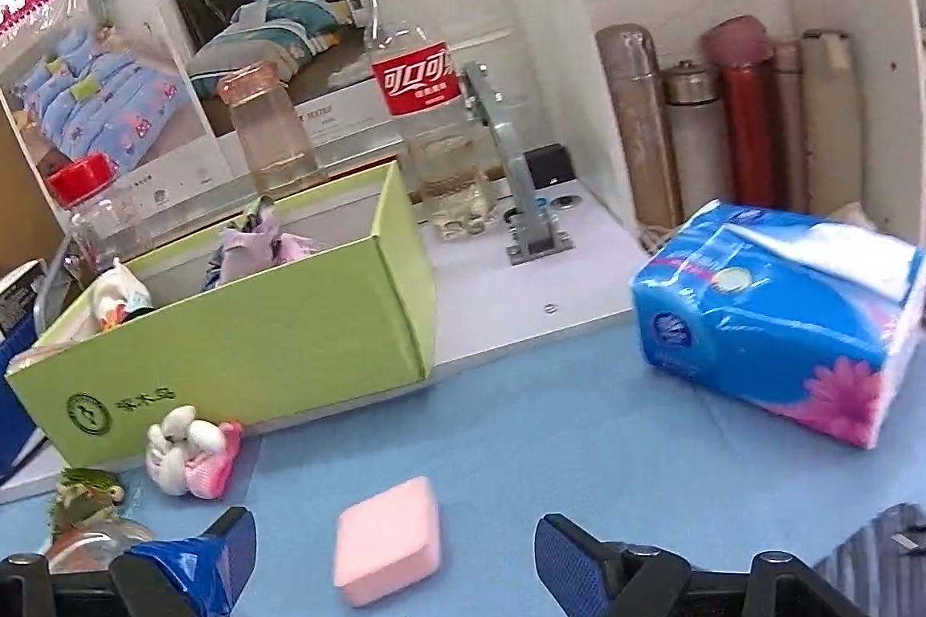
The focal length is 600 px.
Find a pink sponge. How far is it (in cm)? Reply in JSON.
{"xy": [388, 553], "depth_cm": 24.3}
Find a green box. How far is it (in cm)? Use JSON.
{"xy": [254, 352], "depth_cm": 33.3}
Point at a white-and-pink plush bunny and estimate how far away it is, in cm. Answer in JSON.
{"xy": [189, 452], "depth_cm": 34.3}
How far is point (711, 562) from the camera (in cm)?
20.3
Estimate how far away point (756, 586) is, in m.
0.073
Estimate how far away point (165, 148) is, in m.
0.557
